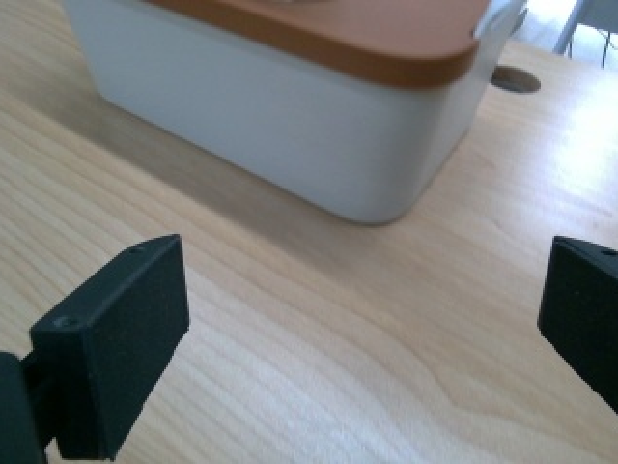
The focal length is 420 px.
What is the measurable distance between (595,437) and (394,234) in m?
0.120

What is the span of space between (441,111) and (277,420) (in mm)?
140

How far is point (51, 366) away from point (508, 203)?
23.9cm

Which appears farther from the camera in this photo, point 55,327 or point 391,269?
point 391,269

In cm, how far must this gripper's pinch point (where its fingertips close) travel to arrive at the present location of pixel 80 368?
6.9

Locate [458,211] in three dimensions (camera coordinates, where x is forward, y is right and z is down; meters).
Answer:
(0.234, 0.085, -0.011)

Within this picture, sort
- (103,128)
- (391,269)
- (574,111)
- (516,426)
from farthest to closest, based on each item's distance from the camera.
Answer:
1. (574,111)
2. (103,128)
3. (391,269)
4. (516,426)

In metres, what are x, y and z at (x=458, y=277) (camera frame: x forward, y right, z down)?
(0.202, 0.073, 0.022)

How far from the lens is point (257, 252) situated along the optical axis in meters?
0.208

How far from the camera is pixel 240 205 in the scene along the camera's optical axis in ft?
0.753

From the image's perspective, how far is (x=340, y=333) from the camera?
0.590 ft

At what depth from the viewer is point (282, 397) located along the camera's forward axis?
160 mm

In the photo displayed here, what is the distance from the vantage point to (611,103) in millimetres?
329

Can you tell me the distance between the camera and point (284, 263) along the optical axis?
0.669 ft

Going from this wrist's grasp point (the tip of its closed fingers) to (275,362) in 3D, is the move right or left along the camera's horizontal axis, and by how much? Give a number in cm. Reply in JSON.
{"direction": "left", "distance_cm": 2.7}

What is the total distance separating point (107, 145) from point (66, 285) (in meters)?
0.104

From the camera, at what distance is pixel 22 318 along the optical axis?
179 millimetres

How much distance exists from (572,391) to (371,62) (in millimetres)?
153

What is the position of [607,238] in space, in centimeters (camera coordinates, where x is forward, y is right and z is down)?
(22.5, 16.6, 0.4)

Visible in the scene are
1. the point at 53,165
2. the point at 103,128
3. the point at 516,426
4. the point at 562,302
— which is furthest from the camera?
the point at 103,128

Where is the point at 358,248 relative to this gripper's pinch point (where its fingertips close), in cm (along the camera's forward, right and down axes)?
(10.0, 1.2, 0.0)

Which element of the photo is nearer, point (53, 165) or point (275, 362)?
point (275, 362)

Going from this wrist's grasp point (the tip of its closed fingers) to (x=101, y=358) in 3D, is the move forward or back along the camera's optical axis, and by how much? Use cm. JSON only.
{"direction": "back", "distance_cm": 4.7}

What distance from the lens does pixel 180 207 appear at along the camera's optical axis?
8.93 inches

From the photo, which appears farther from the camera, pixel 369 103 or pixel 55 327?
pixel 369 103

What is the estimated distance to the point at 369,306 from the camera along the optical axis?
0.189m

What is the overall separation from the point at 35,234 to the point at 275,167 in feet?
0.403
